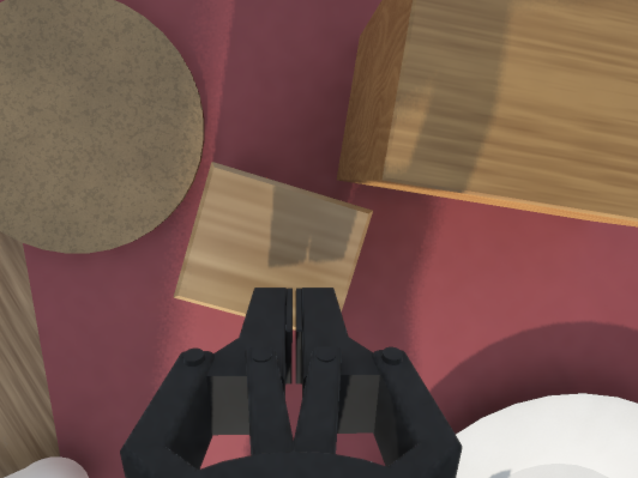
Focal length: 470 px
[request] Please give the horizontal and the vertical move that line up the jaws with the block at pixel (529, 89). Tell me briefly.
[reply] Jog 60 mm to the right and 64 mm up.
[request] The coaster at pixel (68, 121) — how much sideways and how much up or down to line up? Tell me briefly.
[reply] I'd say 89 mm to the left and 42 mm up.
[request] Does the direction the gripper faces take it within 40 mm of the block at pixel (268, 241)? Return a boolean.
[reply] true
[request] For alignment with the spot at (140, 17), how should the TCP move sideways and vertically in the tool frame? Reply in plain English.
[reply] Needs 59 mm to the left and 80 mm up to point at the spot at (140, 17).
